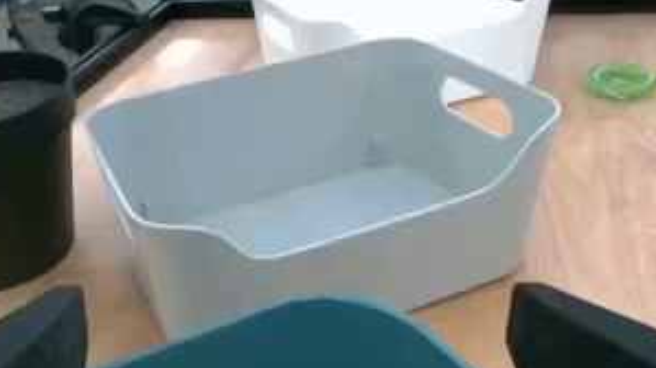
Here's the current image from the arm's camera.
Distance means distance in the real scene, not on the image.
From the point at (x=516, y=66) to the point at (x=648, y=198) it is 16.3 centimetres.
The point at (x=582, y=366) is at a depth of 9.3 centimetres.
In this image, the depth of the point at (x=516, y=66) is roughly 54.2 centimetres.
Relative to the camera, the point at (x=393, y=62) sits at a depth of 41.6 centimetres.
